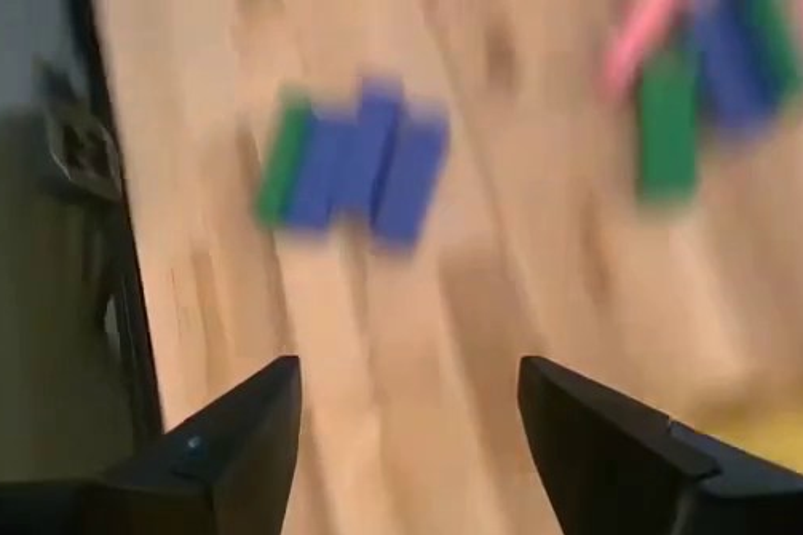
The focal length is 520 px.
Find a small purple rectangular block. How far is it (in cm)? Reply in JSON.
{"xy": [382, 101], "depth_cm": 28.3}
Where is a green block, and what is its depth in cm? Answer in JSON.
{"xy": [283, 165], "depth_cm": 29.1}
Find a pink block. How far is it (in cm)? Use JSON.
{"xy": [644, 31], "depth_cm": 25.5}
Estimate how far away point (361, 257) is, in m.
0.292
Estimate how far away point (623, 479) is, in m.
0.072
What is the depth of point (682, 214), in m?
0.253
